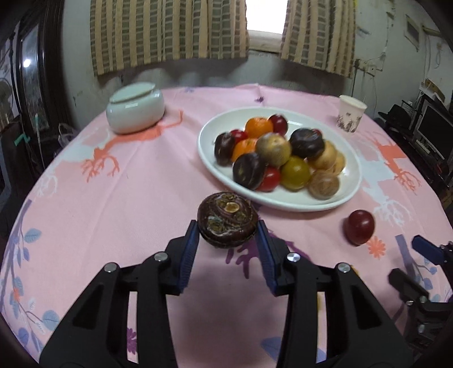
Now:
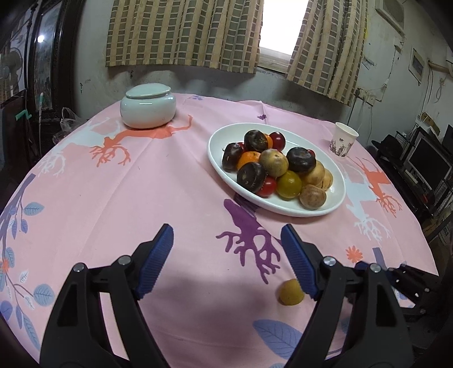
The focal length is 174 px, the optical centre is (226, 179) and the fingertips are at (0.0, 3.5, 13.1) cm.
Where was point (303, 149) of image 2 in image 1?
[308, 130]
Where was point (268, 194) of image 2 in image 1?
[272, 187]
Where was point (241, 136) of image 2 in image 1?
[238, 124]
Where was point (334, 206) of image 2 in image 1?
[352, 192]
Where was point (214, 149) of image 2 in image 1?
[206, 143]
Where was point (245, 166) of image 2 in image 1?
[241, 159]
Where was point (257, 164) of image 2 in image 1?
[254, 155]
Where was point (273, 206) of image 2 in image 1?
[277, 204]
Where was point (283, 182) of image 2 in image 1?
[288, 171]
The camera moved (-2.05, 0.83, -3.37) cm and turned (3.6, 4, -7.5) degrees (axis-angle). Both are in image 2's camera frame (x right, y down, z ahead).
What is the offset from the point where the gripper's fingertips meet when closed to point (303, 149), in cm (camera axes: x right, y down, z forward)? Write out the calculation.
Match in image 1: (308, 130)
Lens distortion: too large to triangulate
Estimated depth ≈ 23.8 cm
Right of the camera ≈ 11.5 cm
Down from the camera ≈ -4.5 cm
Offset = (right, down, depth) - fingertips = (11.5, -4.5, 23.8) - (0.0, 3.5, 13.1) = (11.5, -8.0, 10.7) cm
Would closing now pinch that exact spot? no
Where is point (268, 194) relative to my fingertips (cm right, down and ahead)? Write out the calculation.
Match in image 1: (272, 187)
Lens distortion: small
Corrected for the turn = (272, 187) rotated by (-3.6, -4, 7.5) degrees = (257, 203)
Disparity in x = 257 - 268 = -11 px
Pixels from centre = 257 - 226 = 31 px
Depth = (focal length × move right - pixels from centre × move ahead) / disparity = (174 × (-2.05) - 31 × (-3.37)) / (-11) = (-356.7 - (-104.47)) / (-11) = -252.23 / (-11) = 22.9 cm
Right of the camera = (x - centre x) × depth / focal length = (268 - 226) × 22.9 / 174 = 5.5 cm
Down from the camera = (y - centre y) × depth / focal length = (194 - 179) × 22.9 / 174 = 2.0 cm
Offset = (right, down, depth) - fingertips = (5.5, 2.0, 22.9) - (0.0, 3.5, 13.1) = (5.5, -1.5, 9.8) cm
Would closing now pinch that exact spot? no
